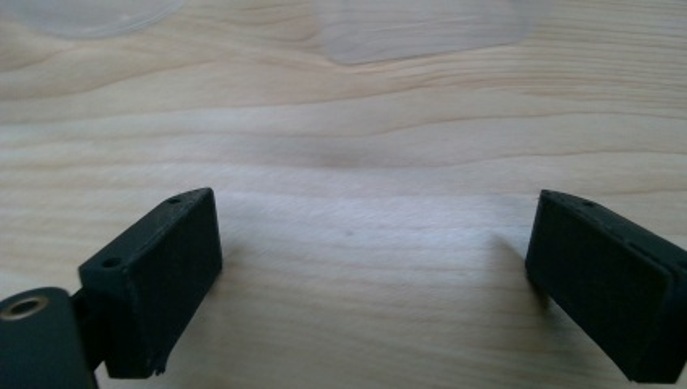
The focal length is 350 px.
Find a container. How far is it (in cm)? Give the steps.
Pixel: (375, 29)
Endpoints: (321, 31), (530, 31)
Size in the image = 530 - 321 = 209 px
Actual size ≈ 8.4 cm
Distance from the camera = focal length · actual size / size in the image = 350 · 8.4 / 209 = 14.1 cm
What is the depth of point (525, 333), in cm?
9.2
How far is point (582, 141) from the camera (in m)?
0.12
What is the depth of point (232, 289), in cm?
9.7
